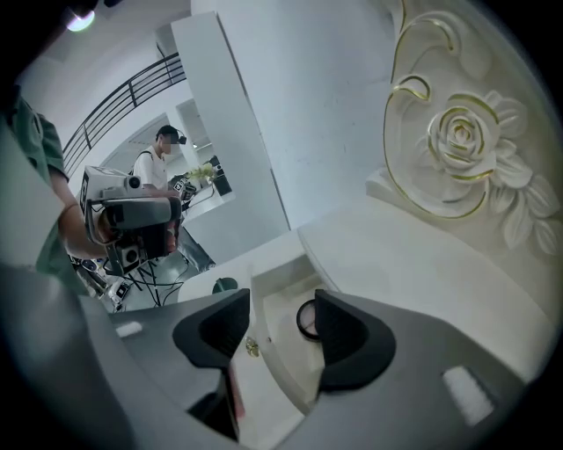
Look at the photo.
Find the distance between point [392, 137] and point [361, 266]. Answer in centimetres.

About 13.4 centimetres, straight-line.

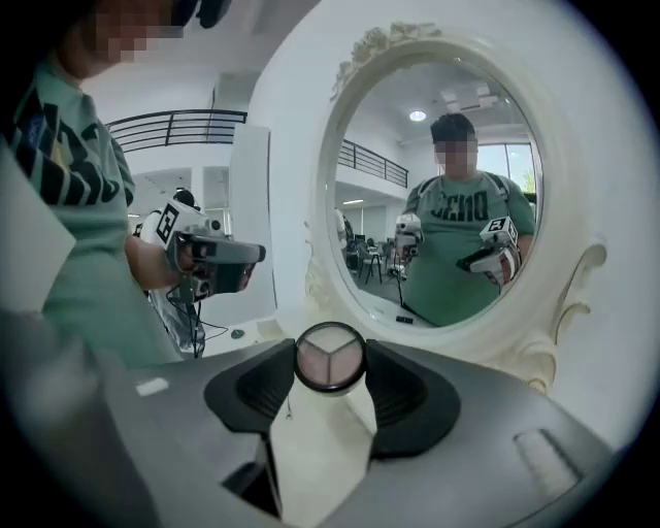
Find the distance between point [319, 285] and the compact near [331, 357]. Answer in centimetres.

About 39.2 centimetres, straight-line.

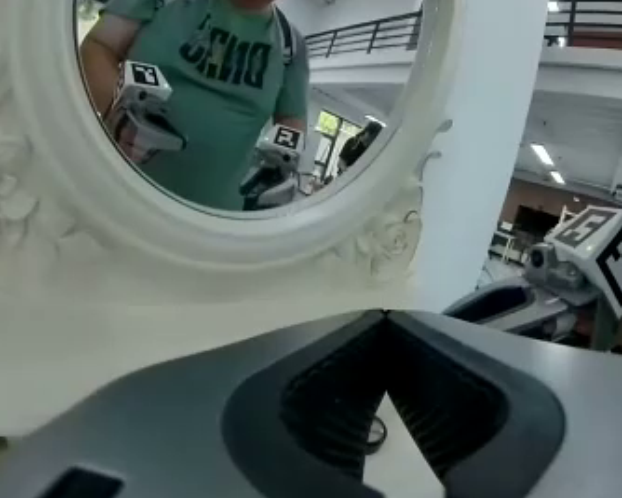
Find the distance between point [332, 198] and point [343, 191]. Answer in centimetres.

About 2.0 centimetres, straight-line.

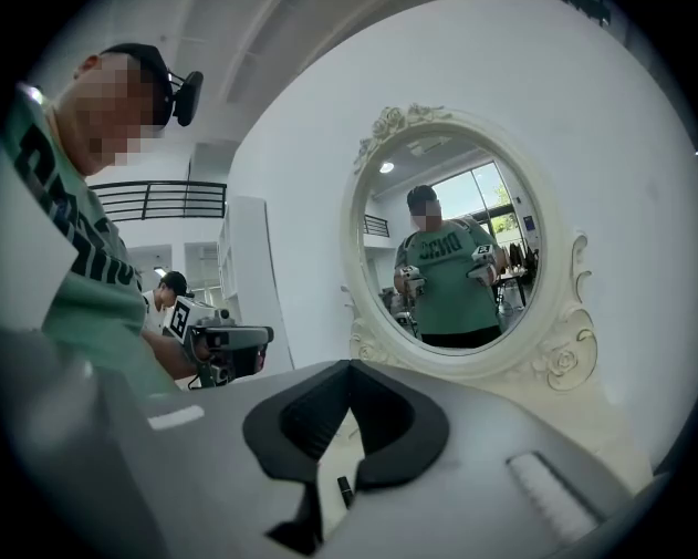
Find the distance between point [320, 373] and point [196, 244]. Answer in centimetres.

About 339.2 centimetres, straight-line.

